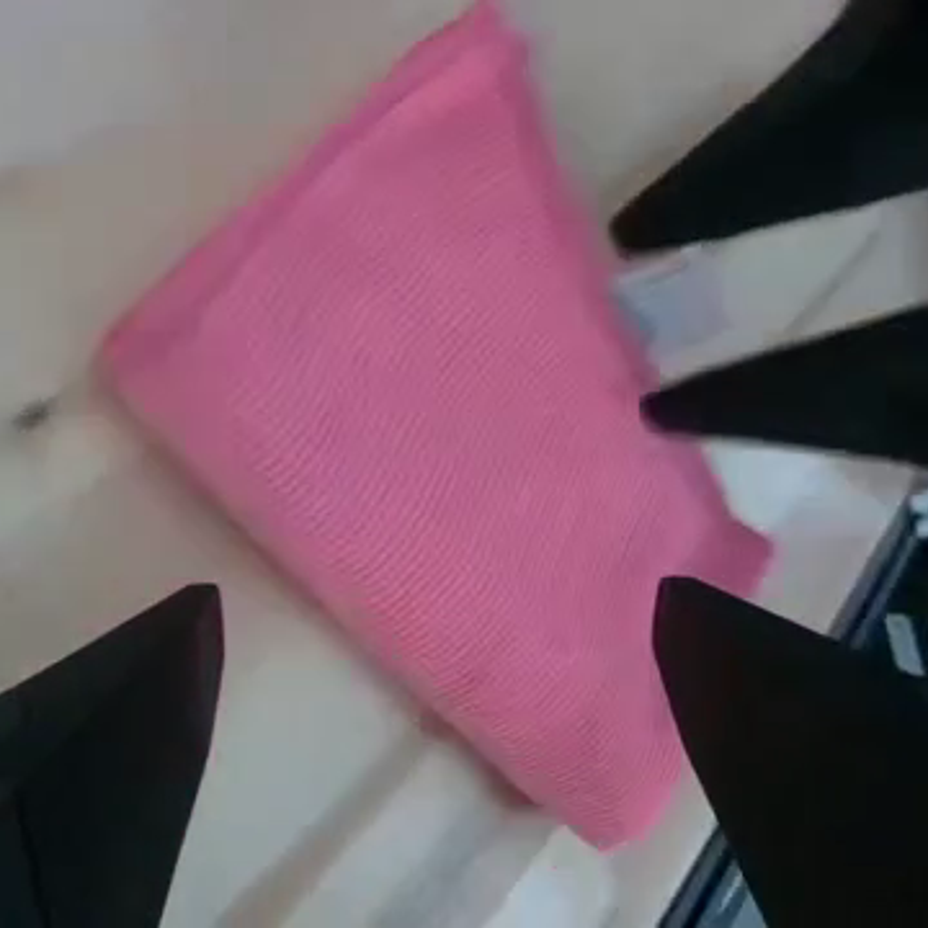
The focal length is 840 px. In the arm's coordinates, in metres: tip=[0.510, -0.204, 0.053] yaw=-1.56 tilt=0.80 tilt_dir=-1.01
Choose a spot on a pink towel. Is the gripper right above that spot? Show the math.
Pink towel: pixel (377, 364)
Spot straight below the gripper: (239, 589)
Gap right in the picture ≈ 0.020 m
Gap up in the picture ≈ 0.040 m
Picture right, in the arm's axes = (cos(yaw), sin(yaw)) = (cos(-1.56), sin(-1.56)) = (0.011, -1.000)
Picture up, in the arm's axes = (-sin(yaw), cos(yaw)) = (1.000, 0.011)
Move = gap right × picture right + gap up × picture up = 0.020 × (0.011, -1.000) + 0.040 × (1.000, 0.011) = (0.040, -0.020) m
Goal = tip + move = (0.510, -0.204) + (0.040, -0.020) = (0.550, -0.224) m
Length of the move = √(0.040² + (-0.020)²) = 0.045 m
Lined up (within 0.02 m)? 0.045 ≥ 0.02, so no
